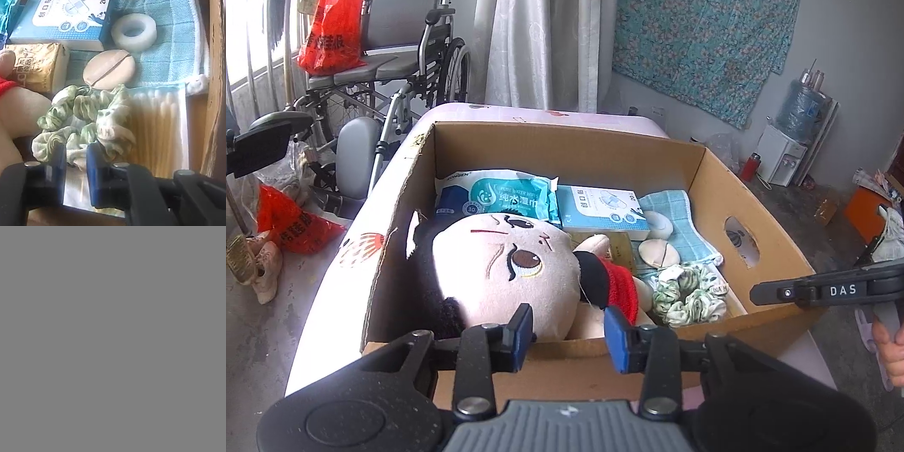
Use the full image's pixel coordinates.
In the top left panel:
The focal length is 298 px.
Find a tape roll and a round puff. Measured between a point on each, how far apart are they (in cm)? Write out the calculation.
Tape roll: at (134, 32), depth ≈ 34.6 cm
Round puff: at (110, 70), depth ≈ 32.1 cm
Gap in the image plane ≈ 5.6 cm
Depth gap = 34.6 - 32.1 = 2.5 cm
Distance = √(gap in the image plane² + depth gap²) = √(5.6² + 2.5²) = 6.1 cm
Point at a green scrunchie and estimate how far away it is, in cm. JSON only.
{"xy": [82, 117], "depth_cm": 25.9}
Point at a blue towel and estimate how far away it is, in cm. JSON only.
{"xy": [169, 30], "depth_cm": 32.4}
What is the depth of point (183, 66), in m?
0.30
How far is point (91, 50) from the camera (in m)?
0.34
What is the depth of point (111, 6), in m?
0.35
